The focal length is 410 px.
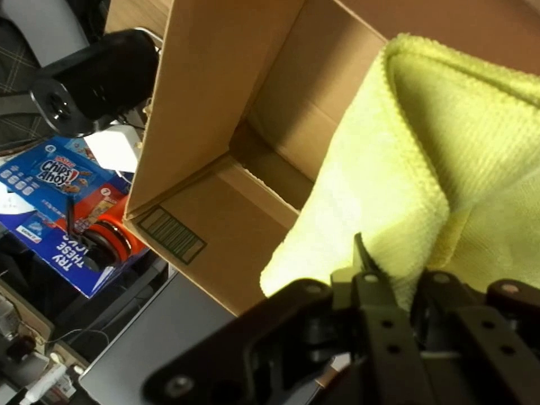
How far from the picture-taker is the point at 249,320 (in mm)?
106

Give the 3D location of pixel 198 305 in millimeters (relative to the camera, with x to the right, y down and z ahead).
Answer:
(-159, 234, 951)

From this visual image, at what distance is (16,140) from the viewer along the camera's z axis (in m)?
1.275

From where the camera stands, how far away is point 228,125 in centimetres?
52.3

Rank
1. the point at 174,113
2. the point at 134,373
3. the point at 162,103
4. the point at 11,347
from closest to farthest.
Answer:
the point at 162,103 → the point at 174,113 → the point at 134,373 → the point at 11,347

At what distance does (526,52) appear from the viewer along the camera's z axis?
30.1cm

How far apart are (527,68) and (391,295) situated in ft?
0.837

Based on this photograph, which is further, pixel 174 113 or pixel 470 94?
pixel 174 113

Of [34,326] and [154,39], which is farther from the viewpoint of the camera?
[34,326]

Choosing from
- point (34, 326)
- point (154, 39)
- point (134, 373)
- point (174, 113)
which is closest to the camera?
point (174, 113)

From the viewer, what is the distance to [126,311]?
103.54 inches

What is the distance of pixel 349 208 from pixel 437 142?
0.133 ft

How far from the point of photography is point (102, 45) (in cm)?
65.1

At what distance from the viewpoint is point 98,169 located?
74.1cm

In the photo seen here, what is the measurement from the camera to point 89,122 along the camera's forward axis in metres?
0.611

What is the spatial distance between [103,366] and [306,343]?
909 mm

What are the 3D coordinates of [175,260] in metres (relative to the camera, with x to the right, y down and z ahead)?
(-0.107, 0.066, 0.485)

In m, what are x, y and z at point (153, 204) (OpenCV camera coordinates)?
(-0.137, 0.002, 0.504)

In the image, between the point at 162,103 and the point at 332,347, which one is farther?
the point at 162,103

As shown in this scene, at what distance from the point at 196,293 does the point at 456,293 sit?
0.887 metres

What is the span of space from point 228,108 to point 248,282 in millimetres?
207

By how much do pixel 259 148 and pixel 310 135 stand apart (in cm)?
8.7

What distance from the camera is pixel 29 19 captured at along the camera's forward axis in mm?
1117
